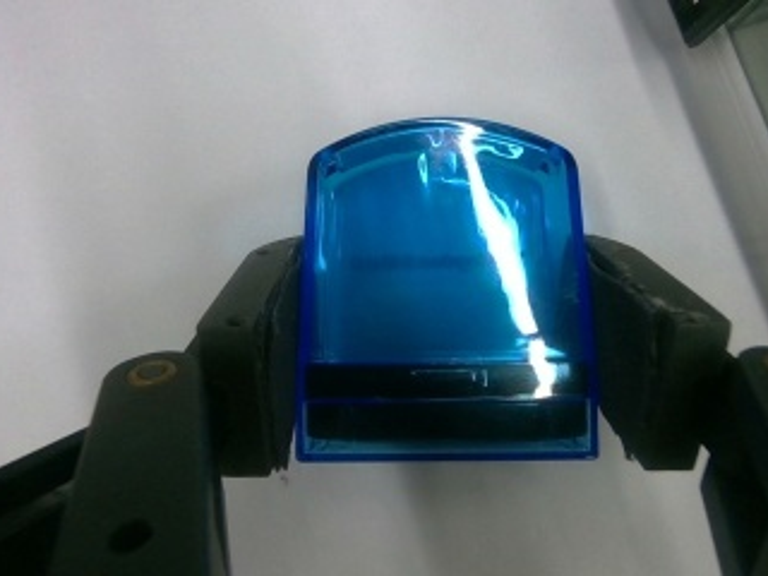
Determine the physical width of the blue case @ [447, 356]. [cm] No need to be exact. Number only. 5
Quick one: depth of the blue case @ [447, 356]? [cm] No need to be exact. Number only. 8
